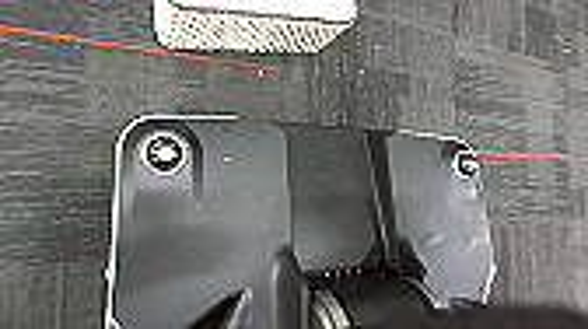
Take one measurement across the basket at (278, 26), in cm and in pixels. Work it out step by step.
Physical size ~ 39.6 cm
Edge pixels: (155, 26), (351, 26)
Size in pixels = 351 - 155 = 196 px
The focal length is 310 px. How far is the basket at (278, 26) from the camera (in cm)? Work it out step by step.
Depth = focal length * physical size / size in pixels = 310 * 39.6 / 196 = 62.6 cm
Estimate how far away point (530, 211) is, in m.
1.136
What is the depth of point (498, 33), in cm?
111.7
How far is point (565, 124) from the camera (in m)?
1.255
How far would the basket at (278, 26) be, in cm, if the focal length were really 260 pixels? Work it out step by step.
Depth = focal length * physical size / size in pixels = 260 * 39.6 / 196 = 52.5 cm
